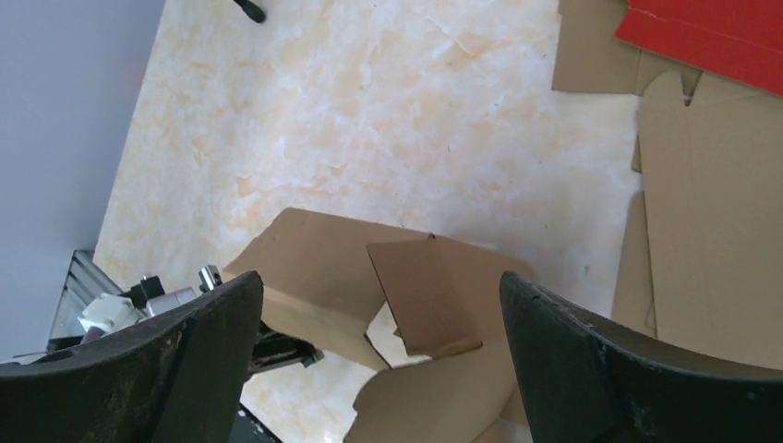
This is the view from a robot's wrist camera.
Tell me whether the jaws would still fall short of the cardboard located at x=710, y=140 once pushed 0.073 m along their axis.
yes
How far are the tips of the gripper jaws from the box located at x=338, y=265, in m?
approx. 0.042 m
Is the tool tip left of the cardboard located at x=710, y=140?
yes
